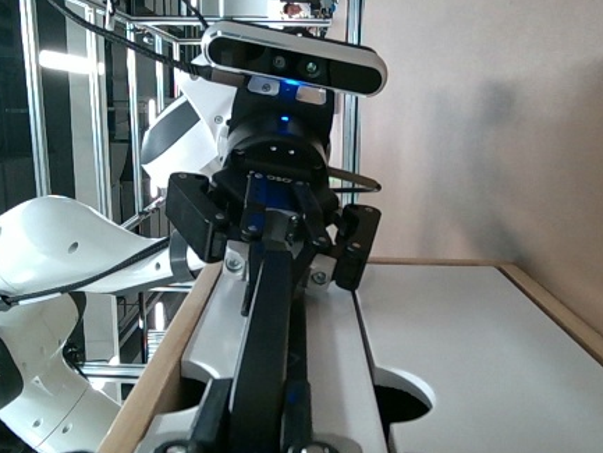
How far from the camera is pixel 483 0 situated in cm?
43.1

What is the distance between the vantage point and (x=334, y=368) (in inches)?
8.21

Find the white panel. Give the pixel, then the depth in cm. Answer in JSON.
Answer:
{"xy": [503, 396], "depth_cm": 19.0}

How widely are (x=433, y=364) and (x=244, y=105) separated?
177 mm

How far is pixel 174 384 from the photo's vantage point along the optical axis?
0.210m

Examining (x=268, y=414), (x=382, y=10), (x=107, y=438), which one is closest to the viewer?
(x=268, y=414)

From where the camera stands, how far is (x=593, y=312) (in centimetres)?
26.6

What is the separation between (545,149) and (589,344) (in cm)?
13.3

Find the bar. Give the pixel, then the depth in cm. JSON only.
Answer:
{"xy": [261, 325], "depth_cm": 17.7}

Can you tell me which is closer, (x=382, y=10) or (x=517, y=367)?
(x=517, y=367)

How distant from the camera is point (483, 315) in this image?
258mm

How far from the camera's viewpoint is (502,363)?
0.701 ft

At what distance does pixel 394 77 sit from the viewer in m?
0.834

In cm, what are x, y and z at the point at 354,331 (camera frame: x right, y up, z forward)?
(2.3, -4.6, 24.0)

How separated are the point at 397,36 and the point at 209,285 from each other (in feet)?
2.084

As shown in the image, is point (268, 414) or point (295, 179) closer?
point (268, 414)

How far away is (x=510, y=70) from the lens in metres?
0.376

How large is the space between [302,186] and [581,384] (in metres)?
0.157

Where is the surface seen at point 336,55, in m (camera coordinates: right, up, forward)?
(0.019, 0.095, 0.298)
